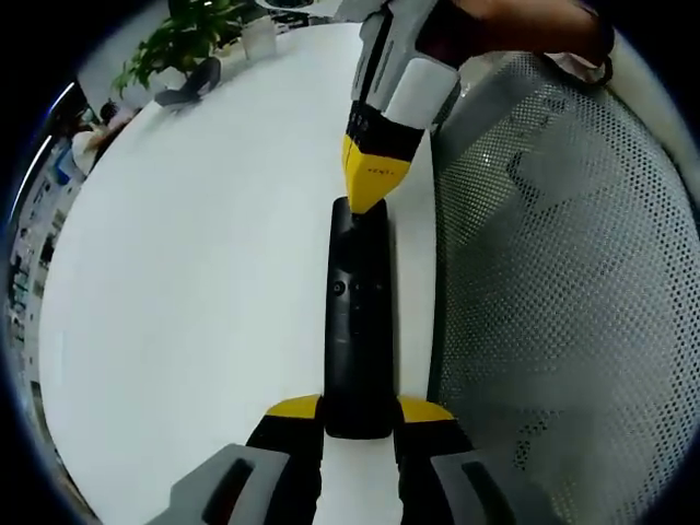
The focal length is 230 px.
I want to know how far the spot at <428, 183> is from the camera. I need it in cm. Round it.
17
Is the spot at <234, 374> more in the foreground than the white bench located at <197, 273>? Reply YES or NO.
YES
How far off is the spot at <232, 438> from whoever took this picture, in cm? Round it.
11
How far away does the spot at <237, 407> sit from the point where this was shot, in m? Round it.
0.12
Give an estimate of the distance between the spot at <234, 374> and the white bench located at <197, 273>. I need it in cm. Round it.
9
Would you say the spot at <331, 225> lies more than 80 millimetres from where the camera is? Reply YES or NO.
YES
